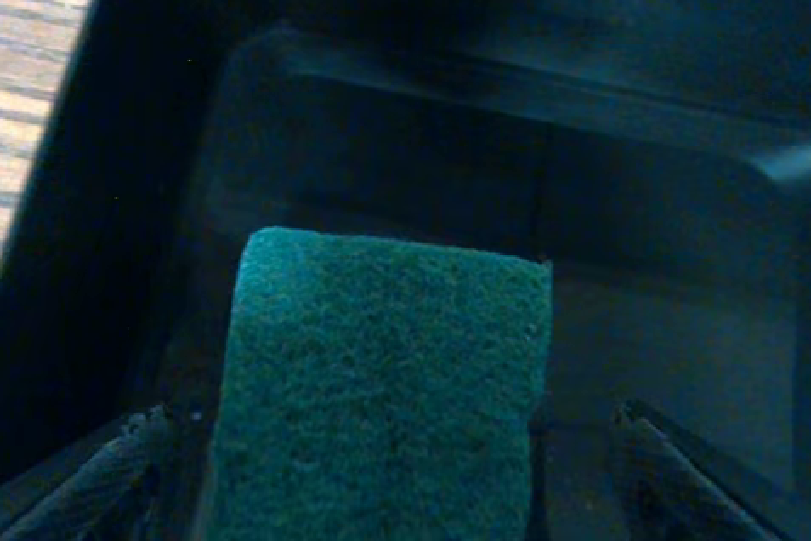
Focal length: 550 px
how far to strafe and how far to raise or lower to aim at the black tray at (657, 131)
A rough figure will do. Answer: Right 7 cm, then up 3 cm.
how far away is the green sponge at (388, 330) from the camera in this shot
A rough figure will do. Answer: 9 cm.
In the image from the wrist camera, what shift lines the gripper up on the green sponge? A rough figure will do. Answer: Left 0 cm, then up 2 cm.
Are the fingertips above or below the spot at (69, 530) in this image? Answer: Above.
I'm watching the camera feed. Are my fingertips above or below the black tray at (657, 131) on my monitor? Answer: Below.
